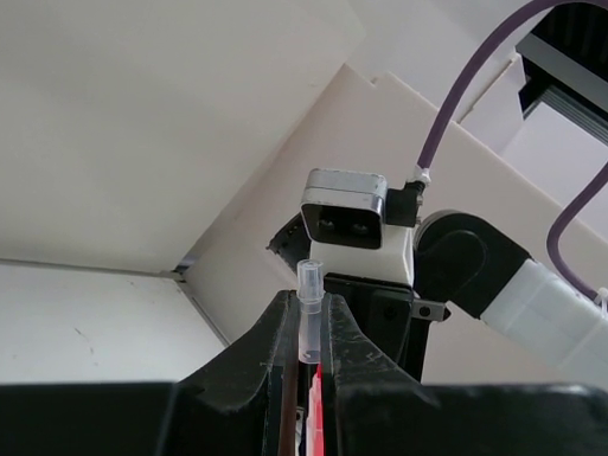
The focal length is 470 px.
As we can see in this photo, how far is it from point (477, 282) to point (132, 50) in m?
0.461

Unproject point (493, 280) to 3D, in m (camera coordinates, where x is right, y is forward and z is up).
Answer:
(0.126, 0.299, -0.035)

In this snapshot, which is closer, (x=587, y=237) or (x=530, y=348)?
(x=530, y=348)

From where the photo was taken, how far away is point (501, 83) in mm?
1499

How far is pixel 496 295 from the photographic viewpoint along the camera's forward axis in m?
0.299

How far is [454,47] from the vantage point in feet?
3.509

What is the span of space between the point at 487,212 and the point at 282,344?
675 mm

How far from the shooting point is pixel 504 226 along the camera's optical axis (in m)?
0.691

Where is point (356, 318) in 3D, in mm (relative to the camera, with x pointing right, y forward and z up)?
(28, 244, -48)

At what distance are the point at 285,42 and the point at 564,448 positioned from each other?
28.29 inches

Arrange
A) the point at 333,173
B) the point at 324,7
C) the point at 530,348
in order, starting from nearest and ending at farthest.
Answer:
the point at 333,173
the point at 530,348
the point at 324,7

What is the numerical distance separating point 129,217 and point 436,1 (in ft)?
2.260

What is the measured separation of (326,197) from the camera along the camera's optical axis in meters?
0.233

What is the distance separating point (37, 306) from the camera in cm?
58.2

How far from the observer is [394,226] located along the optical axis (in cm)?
24.8

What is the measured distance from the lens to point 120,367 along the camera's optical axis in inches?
23.25

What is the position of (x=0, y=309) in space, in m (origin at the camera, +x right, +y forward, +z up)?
(-0.344, 0.539, -0.093)

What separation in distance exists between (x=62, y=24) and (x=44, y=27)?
1.7cm

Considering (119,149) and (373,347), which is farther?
(119,149)

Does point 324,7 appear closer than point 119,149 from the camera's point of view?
No

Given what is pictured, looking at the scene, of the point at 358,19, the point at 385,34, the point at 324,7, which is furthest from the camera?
the point at 385,34

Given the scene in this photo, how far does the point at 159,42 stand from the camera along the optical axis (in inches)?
22.06

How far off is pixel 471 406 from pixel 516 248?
0.299 metres
